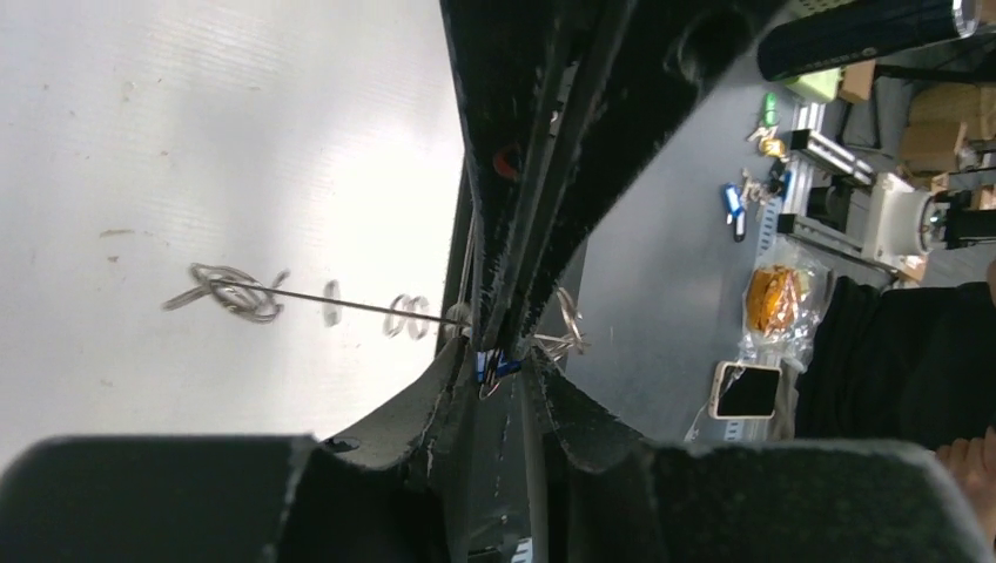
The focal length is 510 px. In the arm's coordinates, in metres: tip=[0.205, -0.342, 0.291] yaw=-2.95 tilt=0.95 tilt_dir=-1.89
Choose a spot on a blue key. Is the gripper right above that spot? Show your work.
Blue key: at (493, 367)
Spot straight below the gripper: (295, 283)
Gap right in the picture ≈ -0.017 m, ignoring height (the point only appears right of the landing spot because of the viewpoint)
Gap up in the picture ≈ 0.001 m
Picture right, in the arm's axes = (cos(yaw), sin(yaw)) = (cos(-2.95), sin(-2.95)) = (-0.982, -0.190)
Picture up, in the arm's axes = (-sin(yaw), cos(yaw)) = (0.190, -0.982)
Move = gap right × picture right + gap up × picture up = -0.017 × (-0.982, -0.190) + 0.001 × (0.190, -0.982) = (0.017, 0.002) m
New position = tip + move = (0.205, -0.342) + (0.017, 0.002) = (0.222, -0.340) m
Distance to move = √(0.017² + 0.002²) = 0.017 m
Lined up (within 0.02 m)? 0.017 < 0.02, so yes
